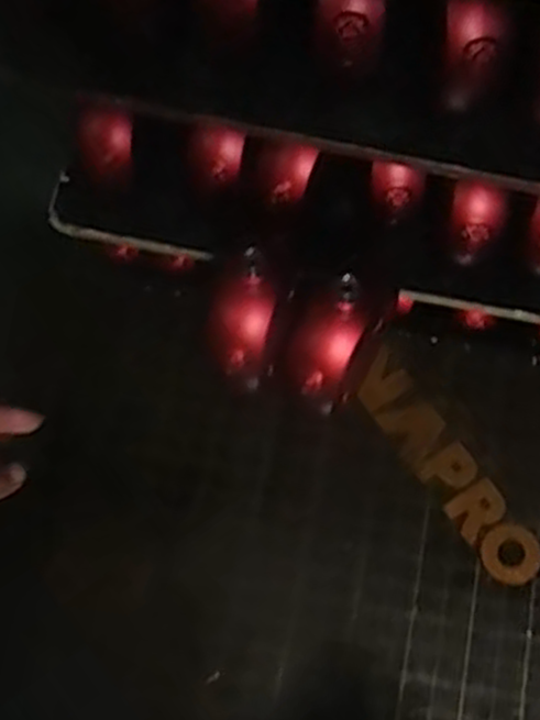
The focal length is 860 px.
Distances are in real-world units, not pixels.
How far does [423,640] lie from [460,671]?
1.56 inches

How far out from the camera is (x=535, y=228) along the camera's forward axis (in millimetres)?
777

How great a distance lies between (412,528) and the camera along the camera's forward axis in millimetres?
764

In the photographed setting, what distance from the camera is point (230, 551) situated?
0.755 m

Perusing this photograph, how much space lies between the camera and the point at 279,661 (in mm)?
712

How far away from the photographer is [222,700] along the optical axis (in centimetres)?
70.0

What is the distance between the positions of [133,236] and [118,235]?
0.016 metres

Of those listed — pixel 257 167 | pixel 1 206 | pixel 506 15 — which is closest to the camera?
pixel 506 15

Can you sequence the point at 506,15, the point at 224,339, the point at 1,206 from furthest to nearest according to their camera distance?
the point at 1,206 > the point at 224,339 > the point at 506,15

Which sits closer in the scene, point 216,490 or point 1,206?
point 216,490

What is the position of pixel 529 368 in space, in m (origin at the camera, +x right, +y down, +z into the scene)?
(0.252, 0.009, 0.829)

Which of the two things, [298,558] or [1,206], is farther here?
[1,206]

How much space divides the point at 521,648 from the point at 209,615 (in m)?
0.272

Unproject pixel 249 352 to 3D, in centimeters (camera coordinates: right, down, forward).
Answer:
(-1.7, -0.5, 72.8)

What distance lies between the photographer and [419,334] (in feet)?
2.784

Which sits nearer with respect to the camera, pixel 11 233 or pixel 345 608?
pixel 345 608

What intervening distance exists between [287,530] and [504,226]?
1.107 ft

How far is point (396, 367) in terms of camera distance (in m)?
0.831

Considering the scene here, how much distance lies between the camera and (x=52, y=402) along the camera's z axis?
0.841 m

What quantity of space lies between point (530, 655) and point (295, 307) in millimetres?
362

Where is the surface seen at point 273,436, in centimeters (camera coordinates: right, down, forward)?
(0.3, 7.2, 79.5)

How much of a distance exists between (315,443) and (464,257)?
0.725 feet

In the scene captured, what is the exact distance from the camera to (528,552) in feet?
2.464
